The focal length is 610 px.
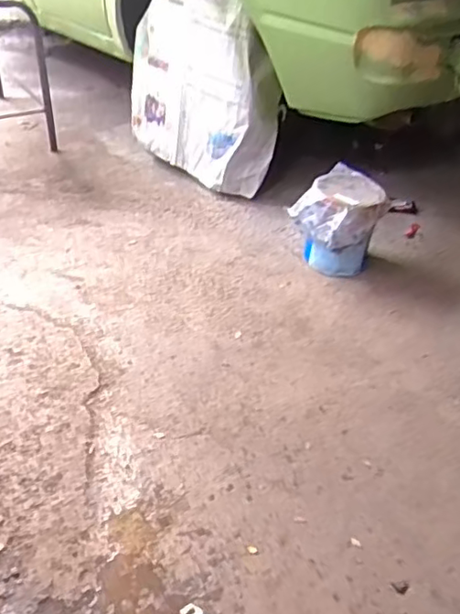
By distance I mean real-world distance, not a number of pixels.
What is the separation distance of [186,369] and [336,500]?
406mm

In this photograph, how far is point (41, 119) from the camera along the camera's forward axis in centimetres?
228.5

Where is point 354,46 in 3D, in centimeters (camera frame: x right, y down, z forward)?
(29.1, -61.1, 147.2)

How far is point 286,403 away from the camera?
1166 mm

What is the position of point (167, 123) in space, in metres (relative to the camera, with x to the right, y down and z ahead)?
(-0.203, -0.591, 1.984)

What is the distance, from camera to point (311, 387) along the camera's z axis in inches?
47.60

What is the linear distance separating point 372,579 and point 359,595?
0.103ft

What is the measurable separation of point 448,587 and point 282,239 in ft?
3.407

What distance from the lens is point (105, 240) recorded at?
64.14 inches

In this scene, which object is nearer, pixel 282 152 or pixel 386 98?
pixel 386 98

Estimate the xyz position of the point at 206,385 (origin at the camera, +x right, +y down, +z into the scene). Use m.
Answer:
(-0.047, 0.156, 1.192)

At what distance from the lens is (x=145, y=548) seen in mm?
903

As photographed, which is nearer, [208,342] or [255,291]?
[208,342]

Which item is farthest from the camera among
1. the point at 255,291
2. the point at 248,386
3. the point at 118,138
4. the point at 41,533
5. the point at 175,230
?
the point at 118,138

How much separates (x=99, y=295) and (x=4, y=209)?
553 millimetres

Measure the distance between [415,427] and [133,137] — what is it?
149.0 cm

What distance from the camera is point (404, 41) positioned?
1.398m

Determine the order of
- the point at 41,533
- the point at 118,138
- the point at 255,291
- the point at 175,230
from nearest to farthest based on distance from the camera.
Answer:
the point at 41,533
the point at 255,291
the point at 175,230
the point at 118,138

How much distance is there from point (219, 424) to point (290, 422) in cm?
13.3

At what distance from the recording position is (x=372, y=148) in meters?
2.244

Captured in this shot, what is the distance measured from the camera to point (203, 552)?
0.904 metres

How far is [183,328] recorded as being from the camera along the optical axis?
1.338 meters

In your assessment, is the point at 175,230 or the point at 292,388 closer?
the point at 292,388
